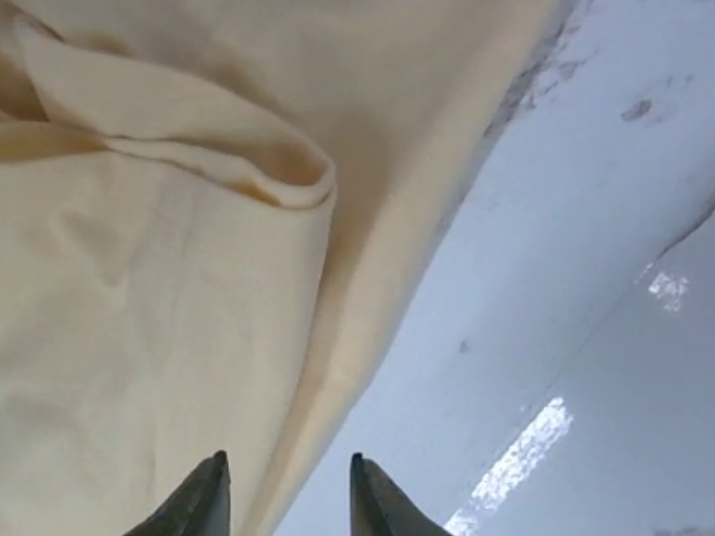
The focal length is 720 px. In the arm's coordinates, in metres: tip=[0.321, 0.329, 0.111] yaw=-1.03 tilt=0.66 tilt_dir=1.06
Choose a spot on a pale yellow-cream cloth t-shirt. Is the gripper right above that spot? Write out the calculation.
Pale yellow-cream cloth t-shirt: at (135, 262)
Going straight down, the gripper lands at: (396, 356)
Error right in the picture ~ -0.076 m
Error up in the picture ~ 0.031 m
Picture right, in the arm's axes = (cos(yaw), sin(yaw)) = (cos(-1.03), sin(-1.03)) = (0.515, -0.857)
Picture up, in the arm's axes = (-sin(yaw), cos(yaw)) = (0.857, 0.515)
Move = error right * picture right + error up * picture up = -0.076 * (0.515, -0.857) + 0.031 * (0.857, 0.515) = (-0.013, 0.081) m
New position = tip + move = (0.321, 0.329) + (-0.013, 0.081) = (0.308, 0.410) m
Length of the move = sqrt((-0.013)**2 + 0.081**2) = 0.082 m
Lined up (within 0.02 m)? 0.082 >= 0.02, so no
